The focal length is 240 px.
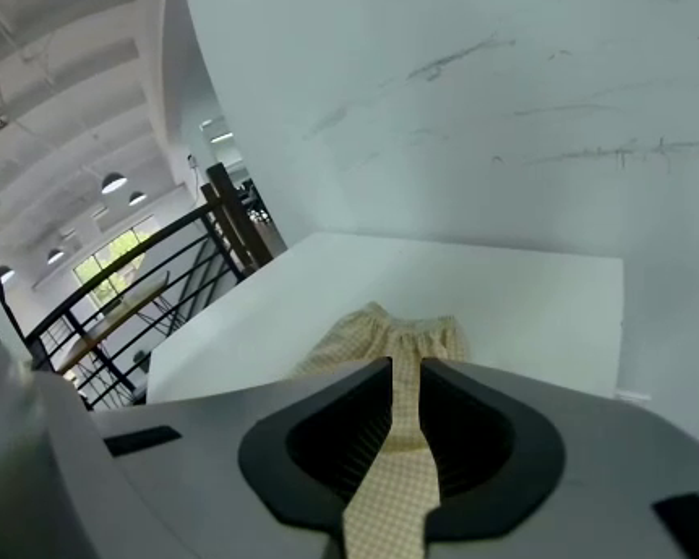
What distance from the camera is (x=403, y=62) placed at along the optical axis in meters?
0.277

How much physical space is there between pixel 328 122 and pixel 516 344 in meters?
0.554

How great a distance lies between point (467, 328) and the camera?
0.870ft

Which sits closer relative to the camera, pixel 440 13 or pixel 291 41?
pixel 440 13

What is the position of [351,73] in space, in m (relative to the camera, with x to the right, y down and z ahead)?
(-0.017, -0.376, 0.361)

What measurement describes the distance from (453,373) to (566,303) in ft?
0.749

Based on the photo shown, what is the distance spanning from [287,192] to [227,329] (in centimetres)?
53.8

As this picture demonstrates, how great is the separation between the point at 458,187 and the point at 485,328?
0.748 feet

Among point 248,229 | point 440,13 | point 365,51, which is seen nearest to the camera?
point 440,13

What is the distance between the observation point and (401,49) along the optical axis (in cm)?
26.5

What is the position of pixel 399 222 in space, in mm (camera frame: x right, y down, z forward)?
(105, -121, 506)

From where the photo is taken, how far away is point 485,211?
329mm

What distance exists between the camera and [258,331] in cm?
48.9

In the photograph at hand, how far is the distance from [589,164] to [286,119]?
2.347ft

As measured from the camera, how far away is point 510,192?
280 mm

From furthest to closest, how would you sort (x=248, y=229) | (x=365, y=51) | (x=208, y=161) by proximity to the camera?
(x=208, y=161) → (x=248, y=229) → (x=365, y=51)

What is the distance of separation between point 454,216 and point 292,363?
1.154ft

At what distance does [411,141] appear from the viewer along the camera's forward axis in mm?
360

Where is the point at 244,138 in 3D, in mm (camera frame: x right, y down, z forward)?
(-476, -573, 934)

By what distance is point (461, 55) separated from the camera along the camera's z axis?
0.692ft

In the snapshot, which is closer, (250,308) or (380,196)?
(380,196)

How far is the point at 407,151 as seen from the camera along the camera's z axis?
0.378 meters

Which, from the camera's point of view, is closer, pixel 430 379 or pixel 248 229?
pixel 430 379
